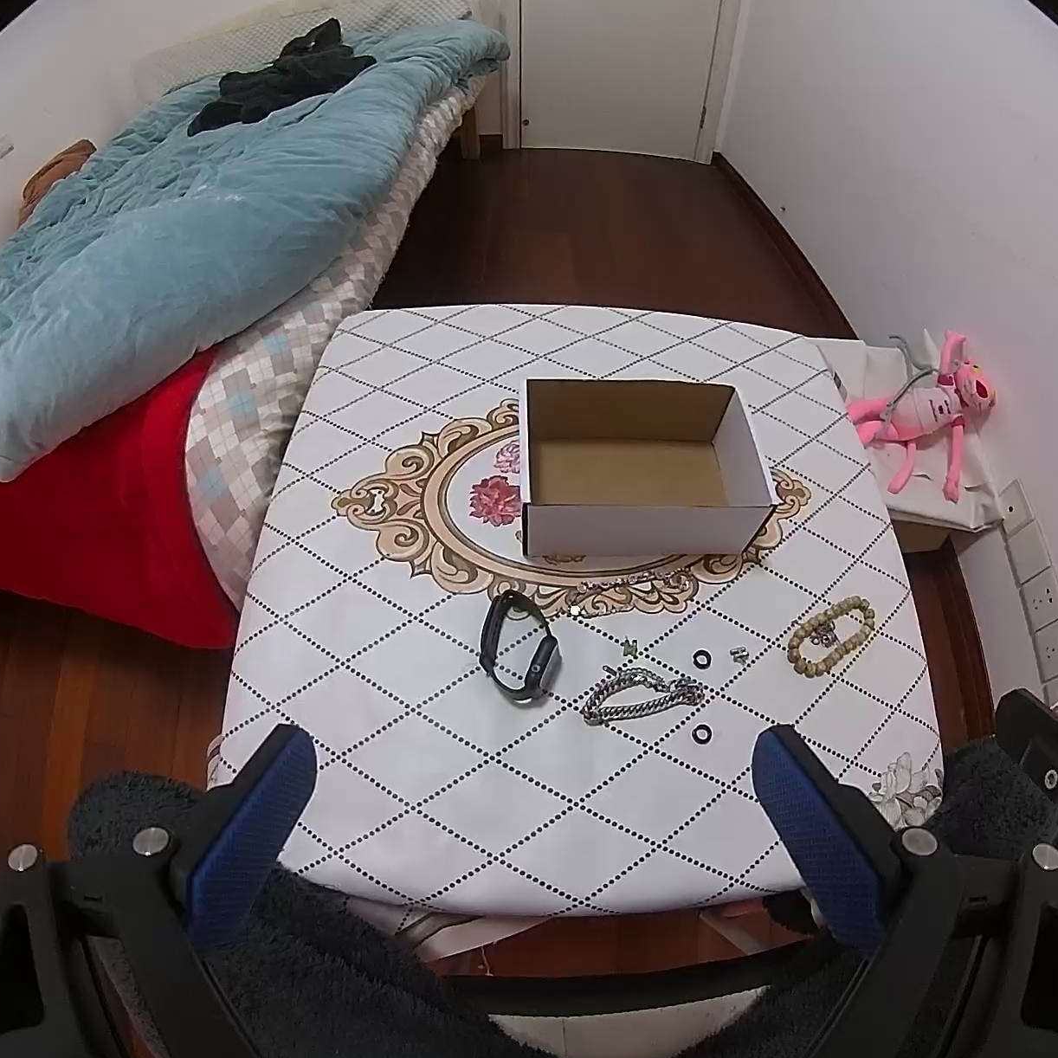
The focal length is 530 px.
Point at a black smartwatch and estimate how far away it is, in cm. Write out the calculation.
Location: (509, 600)
Endpoints: (503, 692), (532, 600)
Apparent span = √((532 − 503)² + (692 − 600)²) = 96 px
Real span ≈ 6.9 cm
Distance = focal length × real span / apparent span = 530 × 6.9 / 96 = 38.1 cm
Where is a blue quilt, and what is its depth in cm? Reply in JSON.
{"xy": [172, 241], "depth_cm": 37.3}
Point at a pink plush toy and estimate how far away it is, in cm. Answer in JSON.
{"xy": [918, 413], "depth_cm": 75.4}
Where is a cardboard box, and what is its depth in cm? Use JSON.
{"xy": [629, 467], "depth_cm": 43.8}
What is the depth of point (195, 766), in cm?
74.9
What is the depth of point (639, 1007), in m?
0.276
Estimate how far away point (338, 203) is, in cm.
50.5
